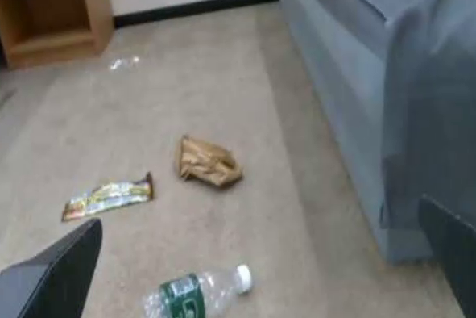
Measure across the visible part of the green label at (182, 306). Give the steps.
Actual size: about 5.1 cm
Edge pixels: (169, 310), (203, 301)
Apparent size = sqrt((203 - 169)^2 + (310 - 301)^2) = 35 px
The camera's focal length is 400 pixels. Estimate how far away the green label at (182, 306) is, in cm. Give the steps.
Depth = focal length * actual size / apparent size = 400 * 5.1 / 35 = 58.3 cm
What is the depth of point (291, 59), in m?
1.370
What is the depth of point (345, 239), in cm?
71.5
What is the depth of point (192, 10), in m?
1.934
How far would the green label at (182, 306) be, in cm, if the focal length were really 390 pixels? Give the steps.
Depth = focal length * actual size / apparent size = 390 * 5.1 / 35 = 56.8 cm
